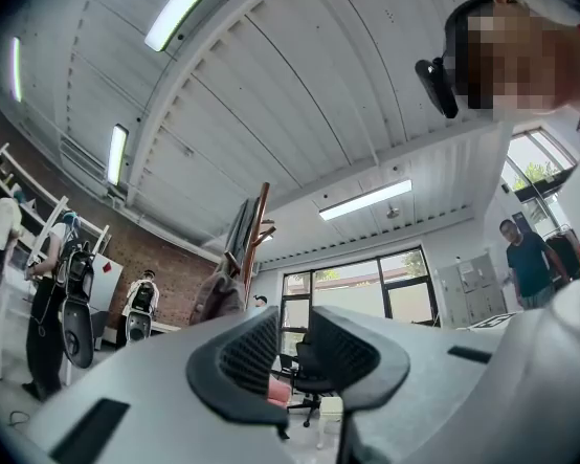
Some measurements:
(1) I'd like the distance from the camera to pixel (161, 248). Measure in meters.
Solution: around 3.17 m
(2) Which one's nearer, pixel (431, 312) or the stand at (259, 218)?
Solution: the stand at (259, 218)
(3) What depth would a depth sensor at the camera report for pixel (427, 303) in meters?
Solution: around 2.27 m
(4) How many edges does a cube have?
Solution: A cube has twelve edges.
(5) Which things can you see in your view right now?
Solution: People, ceiling lights, windows, a wooden coat stand, hanging clothes, an office chair, grey lockers, gripper fingers
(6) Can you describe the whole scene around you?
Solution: I'm looking up from a low angle into a bright room with a white ribbed ceiling, long strip lights and large windows at the back. Several people stand around the room, and coats or dark cloths hang from a wooden stand near the middle. Two dark, ridged gripper fingers reach in from the bottom of the view.
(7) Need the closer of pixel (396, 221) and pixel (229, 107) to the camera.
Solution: pixel (229, 107)
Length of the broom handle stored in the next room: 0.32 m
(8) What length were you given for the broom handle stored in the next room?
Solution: The broom handle's length was given as 0.32 m.
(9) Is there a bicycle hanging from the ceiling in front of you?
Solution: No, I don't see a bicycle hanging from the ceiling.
